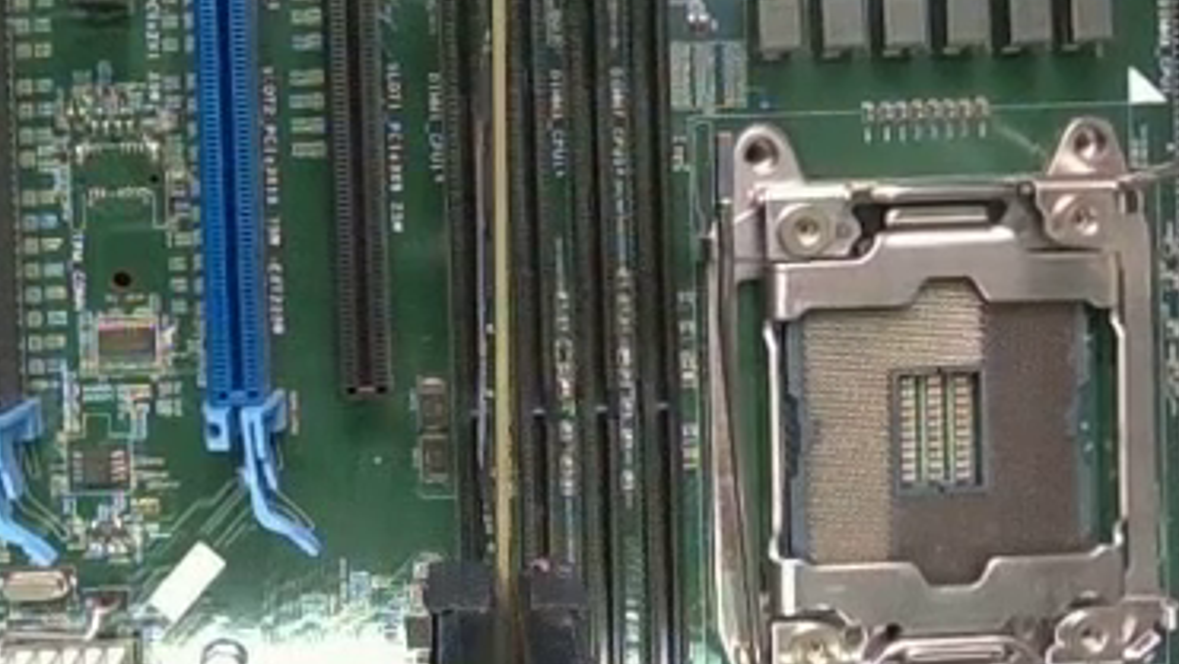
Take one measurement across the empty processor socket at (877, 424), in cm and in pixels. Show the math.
Real size ≈ 7.7 cm
Opposite edges: (709, 428), (1157, 419)
Size in pixels = √((1157 − 709)² + (428 − 419)²) = 448 px
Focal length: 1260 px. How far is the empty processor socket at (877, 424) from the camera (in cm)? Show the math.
Depth = focal length × real size / size in pixels = 1260 × 7.7 / 448 = 21.7 cm
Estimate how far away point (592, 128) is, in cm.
20.8
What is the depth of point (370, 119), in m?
0.207
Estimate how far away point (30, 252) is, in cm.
20.9
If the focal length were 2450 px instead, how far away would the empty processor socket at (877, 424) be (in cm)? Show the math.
Depth = focal length × real size / size in pixels = 2450 × 7.7 / 448 = 42.1 cm
